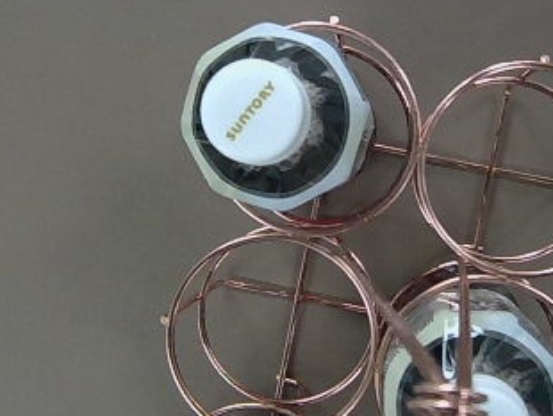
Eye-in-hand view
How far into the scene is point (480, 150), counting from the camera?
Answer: It's roughly 17.6 in from the lens.
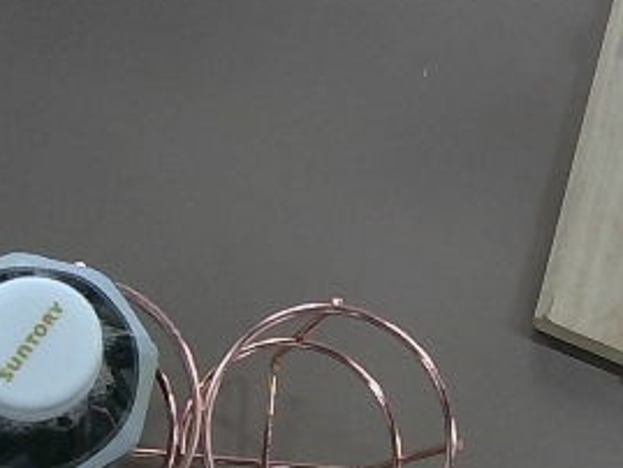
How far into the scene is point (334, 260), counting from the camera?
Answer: It's roughly 20.1 in from the lens.
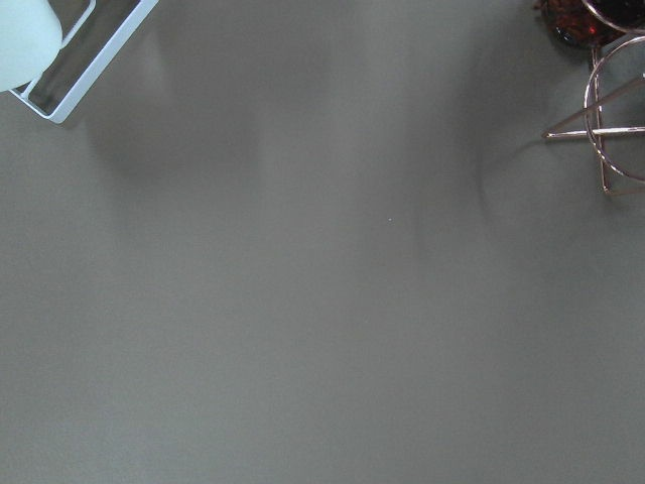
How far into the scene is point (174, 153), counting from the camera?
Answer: It's roughly 13.4 in from the lens.
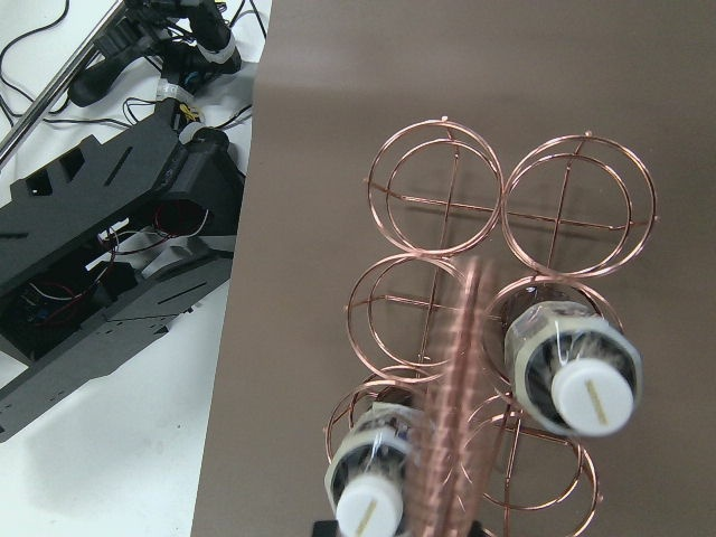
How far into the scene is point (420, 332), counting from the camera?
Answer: It's roughly 18.1 in from the lens.
